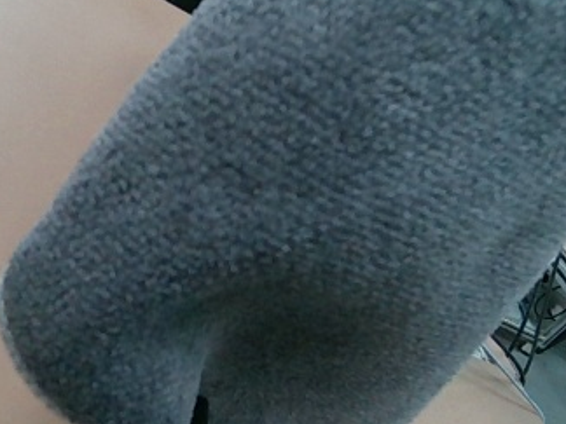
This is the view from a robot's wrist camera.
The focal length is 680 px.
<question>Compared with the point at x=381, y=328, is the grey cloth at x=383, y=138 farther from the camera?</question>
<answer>no</answer>
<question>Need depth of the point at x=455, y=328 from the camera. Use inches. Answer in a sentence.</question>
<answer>Relative to the camera, the point at x=455, y=328 sits at a depth of 5.0 inches.</answer>
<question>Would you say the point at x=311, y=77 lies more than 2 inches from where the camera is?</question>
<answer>yes</answer>
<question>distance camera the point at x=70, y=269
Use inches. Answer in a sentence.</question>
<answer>Measured from the camera, the point at x=70, y=269 is 4.3 inches away.</answer>
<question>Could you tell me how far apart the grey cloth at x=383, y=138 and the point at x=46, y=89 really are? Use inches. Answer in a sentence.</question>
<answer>The direct distance between the grey cloth at x=383, y=138 and the point at x=46, y=89 works out to 31.0 inches.</answer>
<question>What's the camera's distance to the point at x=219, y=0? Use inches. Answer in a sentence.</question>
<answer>The point at x=219, y=0 lies at roughly 3.9 inches from the camera.</answer>
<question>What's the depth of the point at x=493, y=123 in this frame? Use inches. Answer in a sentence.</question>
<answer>The depth of the point at x=493, y=123 is 4.2 inches.</answer>
